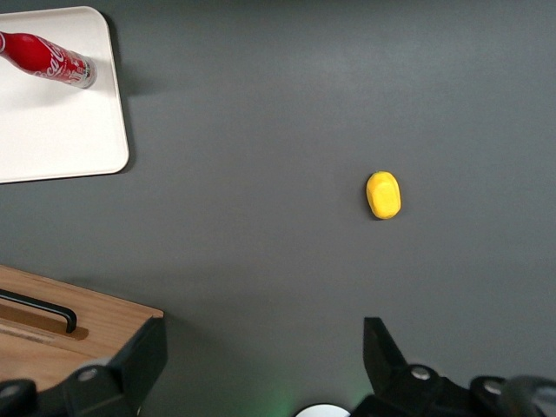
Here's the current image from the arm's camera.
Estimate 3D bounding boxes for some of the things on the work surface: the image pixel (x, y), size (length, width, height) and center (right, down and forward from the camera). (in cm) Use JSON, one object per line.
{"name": "yellow oval object", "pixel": [382, 189], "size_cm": [7.7, 5.1, 4.2], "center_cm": [17.4, -2.3, 56.0]}

